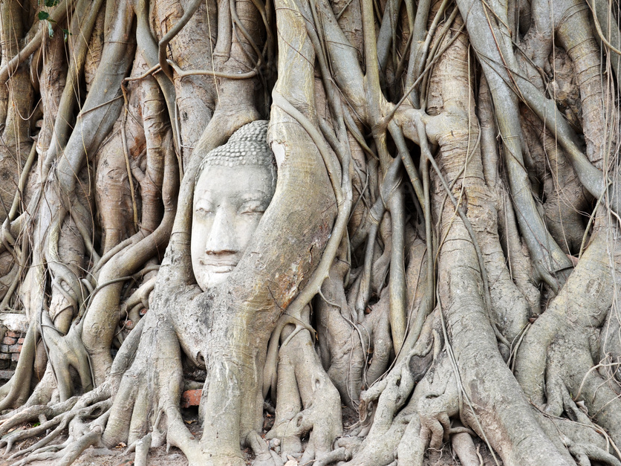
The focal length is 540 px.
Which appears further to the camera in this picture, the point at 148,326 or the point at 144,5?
the point at 144,5

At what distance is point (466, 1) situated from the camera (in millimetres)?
2969

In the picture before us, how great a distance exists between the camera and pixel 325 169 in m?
2.93

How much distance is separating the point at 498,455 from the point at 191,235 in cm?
193

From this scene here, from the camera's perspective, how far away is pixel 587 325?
8.02 feet

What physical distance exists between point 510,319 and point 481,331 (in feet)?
0.88

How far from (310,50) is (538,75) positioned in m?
1.27

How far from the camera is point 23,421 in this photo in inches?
116

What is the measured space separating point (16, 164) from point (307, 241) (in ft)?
9.09

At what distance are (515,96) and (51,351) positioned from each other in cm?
306

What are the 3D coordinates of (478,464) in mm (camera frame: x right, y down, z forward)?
(652, 903, 2131)

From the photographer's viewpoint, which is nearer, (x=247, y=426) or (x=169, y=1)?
(x=247, y=426)

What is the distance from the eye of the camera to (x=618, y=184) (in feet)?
8.45

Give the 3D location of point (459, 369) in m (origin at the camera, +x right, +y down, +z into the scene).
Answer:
(0.64, 0.59, 2.35)

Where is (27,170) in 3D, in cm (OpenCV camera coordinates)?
(-215, -48, 409)

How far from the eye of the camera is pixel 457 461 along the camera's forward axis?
222cm

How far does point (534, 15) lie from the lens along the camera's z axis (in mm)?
3041

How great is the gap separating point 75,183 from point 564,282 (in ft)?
10.6

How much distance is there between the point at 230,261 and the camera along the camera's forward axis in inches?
112

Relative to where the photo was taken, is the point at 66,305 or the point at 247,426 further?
the point at 66,305

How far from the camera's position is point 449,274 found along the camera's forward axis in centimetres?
268
